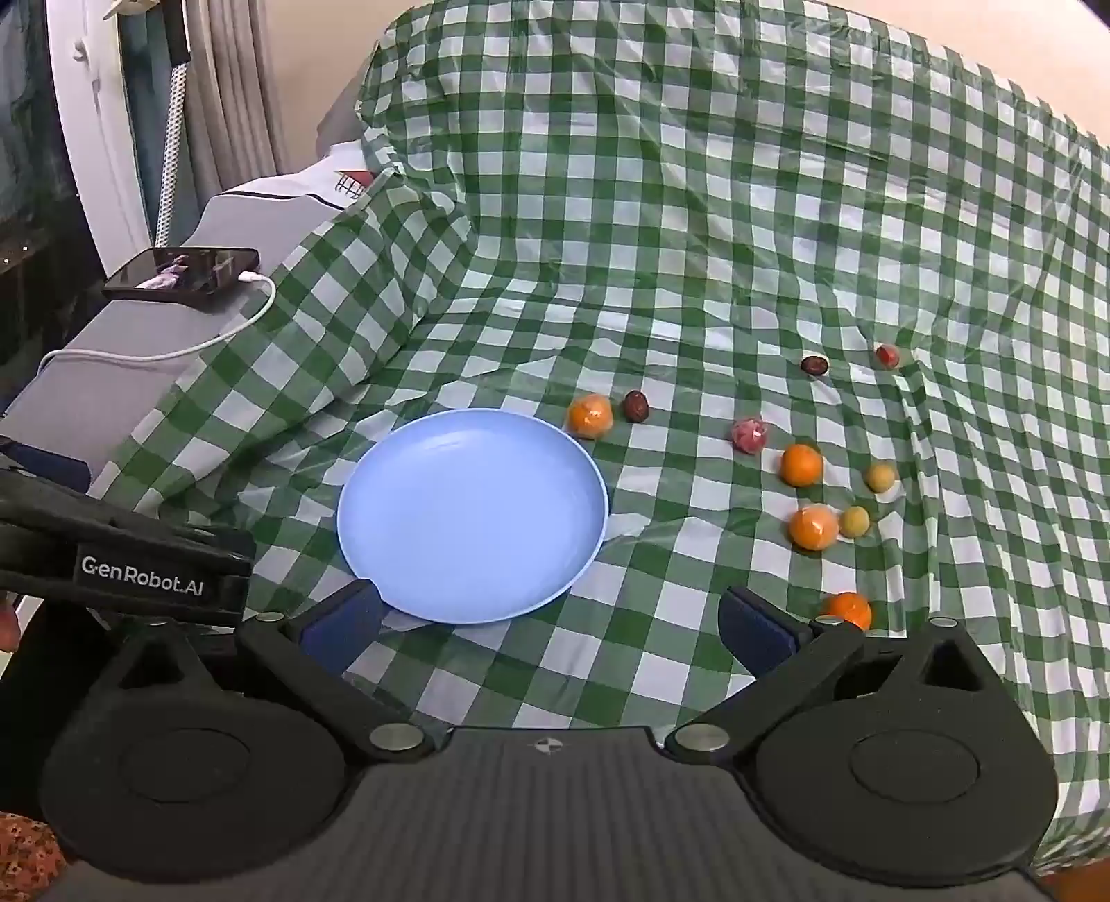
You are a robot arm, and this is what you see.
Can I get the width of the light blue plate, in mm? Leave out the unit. 199
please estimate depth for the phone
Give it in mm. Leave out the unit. 343
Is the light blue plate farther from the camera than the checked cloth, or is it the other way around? checked cloth
